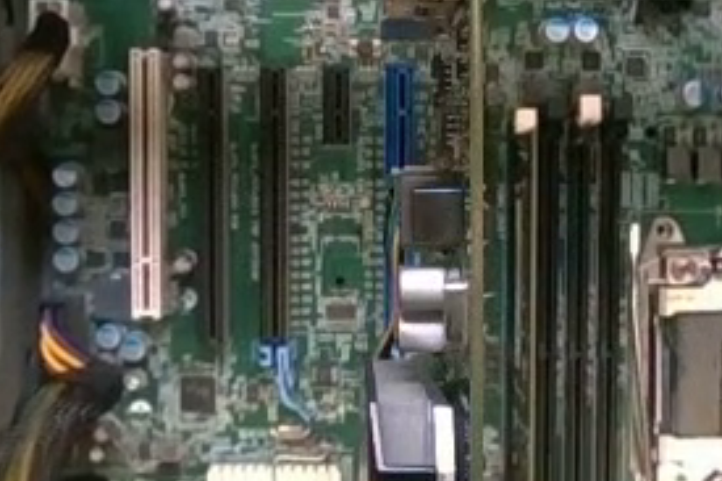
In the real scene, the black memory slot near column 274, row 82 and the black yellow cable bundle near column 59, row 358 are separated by 4.3 in, point to point.
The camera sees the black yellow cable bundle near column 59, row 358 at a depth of 12.2 in.
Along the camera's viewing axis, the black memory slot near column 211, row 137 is 13.2 in out.
